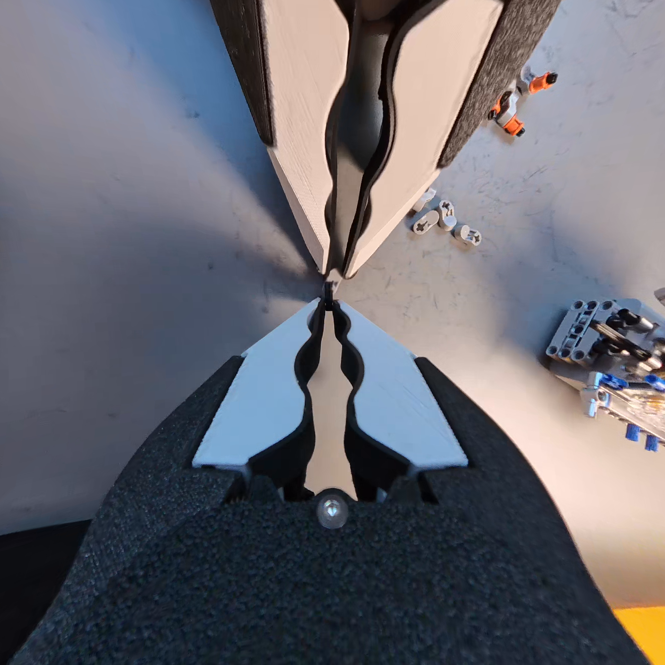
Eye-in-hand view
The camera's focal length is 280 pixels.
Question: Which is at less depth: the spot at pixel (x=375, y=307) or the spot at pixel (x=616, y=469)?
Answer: the spot at pixel (x=375, y=307)

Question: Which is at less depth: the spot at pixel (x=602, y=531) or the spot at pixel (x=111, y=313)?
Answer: the spot at pixel (x=111, y=313)

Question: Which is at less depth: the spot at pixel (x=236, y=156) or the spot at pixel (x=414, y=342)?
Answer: the spot at pixel (x=236, y=156)

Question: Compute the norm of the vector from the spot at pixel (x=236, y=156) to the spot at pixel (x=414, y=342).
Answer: 5 in

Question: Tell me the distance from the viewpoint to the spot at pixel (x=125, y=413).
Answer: 6 in

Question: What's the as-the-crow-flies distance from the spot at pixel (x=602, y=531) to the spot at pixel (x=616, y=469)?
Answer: 2 in

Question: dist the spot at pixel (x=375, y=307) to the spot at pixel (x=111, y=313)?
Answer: 5 in

